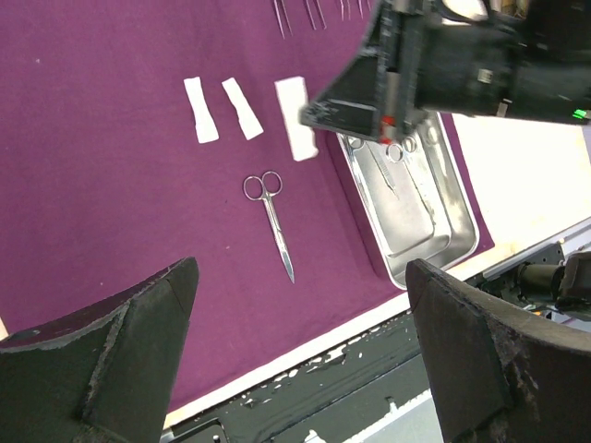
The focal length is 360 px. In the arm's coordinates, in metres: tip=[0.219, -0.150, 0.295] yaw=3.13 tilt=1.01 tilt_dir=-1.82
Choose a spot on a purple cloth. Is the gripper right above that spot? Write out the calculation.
Purple cloth: pixel (114, 193)
Going straight down, the gripper lands at: (219, 262)
Gap right in the image ≈ -0.111 m
Gap up in the image ≈ 0.073 m
Image right, in the arm's axes = (cos(yaw), sin(yaw)) = (cos(3.13), sin(3.13)) = (-1.000, 0.012)
Image up, in the arm's axes = (-sin(yaw), cos(yaw)) = (-0.012, -1.000)
Move = gap right · image right + gap up · image up = -0.111 · (-1.000, 0.012) + 0.073 · (-0.012, -1.000) = (0.110, -0.074) m
New position = tip + move = (0.219, -0.150) + (0.110, -0.074) = (0.329, -0.224) m
Length of the move = √(0.110² + (-0.074)²) = 0.133 m
Lined up (within 0.02 m)? 0.133 ≥ 0.02, so no
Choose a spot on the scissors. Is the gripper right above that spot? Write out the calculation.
Scissors: pixel (268, 194)
Going straight down, the gripper lands at: (219, 262)
Gap right in the image ≈ 0.057 m
Gap up in the image ≈ 0.082 m
Image right, in the arm's axes = (cos(yaw), sin(yaw)) = (cos(3.13), sin(3.13)) = (-1.000, 0.012)
Image up, in the arm's axes = (-sin(yaw), cos(yaw)) = (-0.012, -1.000)
Move = gap right · image right + gap up · image up = 0.057 · (-1.000, 0.012) + 0.082 · (-0.012, -1.000) = (-0.058, -0.081) m
New position = tip + move = (0.219, -0.150) + (-0.058, -0.081) = (0.161, -0.231) m
Length of the move = √((-0.058)² + (-0.081)²) = 0.100 m
Lined up (within 0.02 m)? 0.100 ≥ 0.02, so no
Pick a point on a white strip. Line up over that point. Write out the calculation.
White strip: pixel (251, 126)
Going straight down, the gripper lands at: (219, 262)
Gap right in the image ≈ 0.034 m
Gap up in the image ≈ 0.161 m
Image right, in the arm's axes = (cos(yaw), sin(yaw)) = (cos(3.13), sin(3.13)) = (-1.000, 0.012)
Image up, in the arm's axes = (-sin(yaw), cos(yaw)) = (-0.012, -1.000)
Move = gap right · image right + gap up · image up = 0.034 · (-1.000, 0.012) + 0.161 · (-0.012, -1.000) = (-0.036, -0.161) m
New position = tip + move = (0.219, -0.150) + (-0.036, -0.161) = (0.183, -0.311) m
Length of the move = √((-0.036)² + (-0.161)²) = 0.165 m
Lined up to begin with (within 0.02 m)? 0.165 ≥ 0.02, so no
